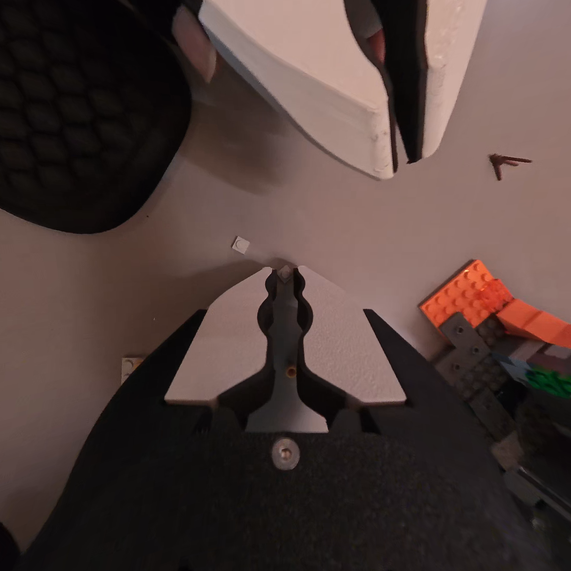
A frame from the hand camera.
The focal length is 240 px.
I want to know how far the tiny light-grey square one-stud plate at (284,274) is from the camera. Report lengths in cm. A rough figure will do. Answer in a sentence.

Along the camera's viewing axis, the tiny light-grey square one-stud plate at (284,274) is 14 cm out.

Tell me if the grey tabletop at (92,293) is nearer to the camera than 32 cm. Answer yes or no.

Yes.

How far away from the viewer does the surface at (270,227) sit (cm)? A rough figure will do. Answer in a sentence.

In camera coordinates, the surface at (270,227) has a depth of 15 cm.

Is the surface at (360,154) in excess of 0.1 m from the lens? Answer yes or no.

No.

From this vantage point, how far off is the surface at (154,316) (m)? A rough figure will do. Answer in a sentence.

The camera sees the surface at (154,316) at a depth of 0.14 m.

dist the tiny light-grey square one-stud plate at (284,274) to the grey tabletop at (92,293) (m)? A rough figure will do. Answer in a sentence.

The segment joining the tiny light-grey square one-stud plate at (284,274) and the grey tabletop at (92,293) has a length of 0.11 m.

